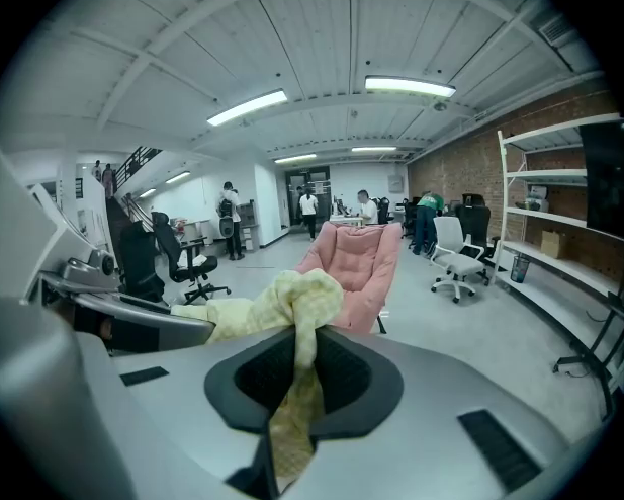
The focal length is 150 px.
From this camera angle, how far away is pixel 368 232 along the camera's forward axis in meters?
1.081

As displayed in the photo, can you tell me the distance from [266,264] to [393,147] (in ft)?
14.208

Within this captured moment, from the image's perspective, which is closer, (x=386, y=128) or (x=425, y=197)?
(x=425, y=197)

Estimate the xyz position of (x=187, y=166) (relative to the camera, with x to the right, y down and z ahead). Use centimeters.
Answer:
(-387.6, -261.1, 362.4)

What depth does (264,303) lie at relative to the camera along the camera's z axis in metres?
0.115

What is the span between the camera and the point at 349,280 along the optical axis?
41.89 inches

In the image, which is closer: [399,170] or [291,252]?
[291,252]

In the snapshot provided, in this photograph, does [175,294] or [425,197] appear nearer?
[175,294]

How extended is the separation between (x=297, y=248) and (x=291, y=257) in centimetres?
65.6

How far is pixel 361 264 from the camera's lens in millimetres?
1063

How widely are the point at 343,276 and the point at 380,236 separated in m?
0.397

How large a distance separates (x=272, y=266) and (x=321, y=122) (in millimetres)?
3262

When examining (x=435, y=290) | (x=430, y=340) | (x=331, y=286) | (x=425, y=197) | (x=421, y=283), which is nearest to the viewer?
(x=331, y=286)

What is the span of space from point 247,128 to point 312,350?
392.3cm

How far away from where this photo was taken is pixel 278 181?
5066mm

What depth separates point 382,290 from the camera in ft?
2.250

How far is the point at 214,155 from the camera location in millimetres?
3282

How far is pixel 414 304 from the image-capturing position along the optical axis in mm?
1394

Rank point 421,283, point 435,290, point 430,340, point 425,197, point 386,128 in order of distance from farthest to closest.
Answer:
point 386,128
point 425,197
point 421,283
point 435,290
point 430,340

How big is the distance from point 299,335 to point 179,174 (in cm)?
559.1

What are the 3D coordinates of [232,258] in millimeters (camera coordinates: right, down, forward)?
(-1861, 202, 3324)

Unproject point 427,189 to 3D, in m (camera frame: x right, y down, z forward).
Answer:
(3.435, -1.783, 3.776)

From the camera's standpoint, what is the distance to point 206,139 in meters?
2.368
